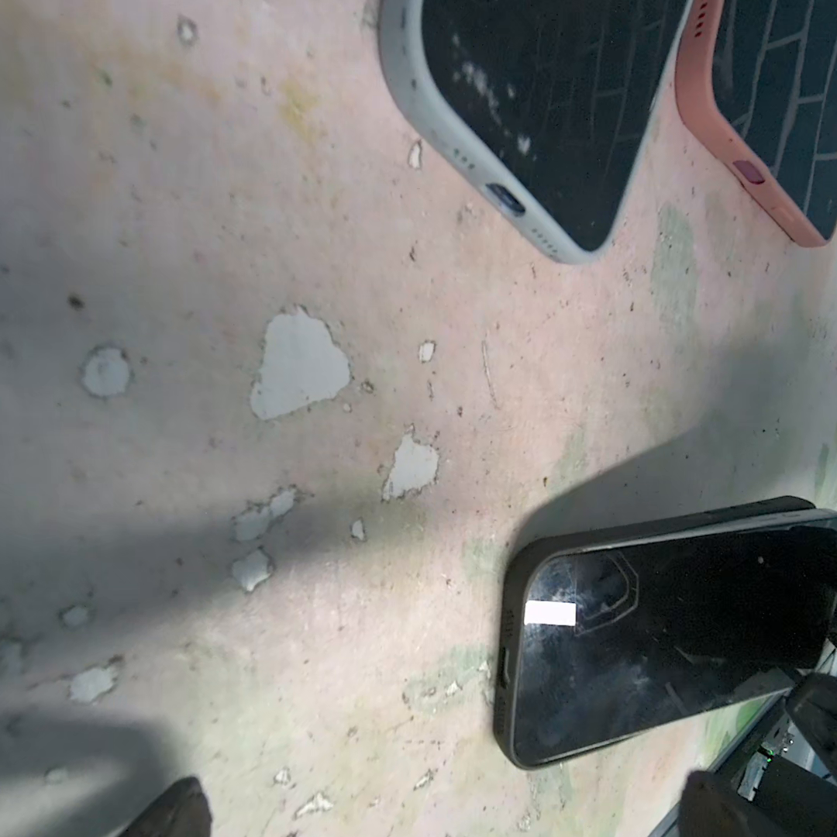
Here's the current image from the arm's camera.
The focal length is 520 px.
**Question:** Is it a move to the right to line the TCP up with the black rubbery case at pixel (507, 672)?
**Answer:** Yes

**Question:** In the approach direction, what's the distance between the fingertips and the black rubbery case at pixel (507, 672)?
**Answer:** Approx. 5.8 cm

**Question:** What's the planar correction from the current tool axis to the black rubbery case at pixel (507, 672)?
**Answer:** 2.2 cm to the right / 2.8 cm down

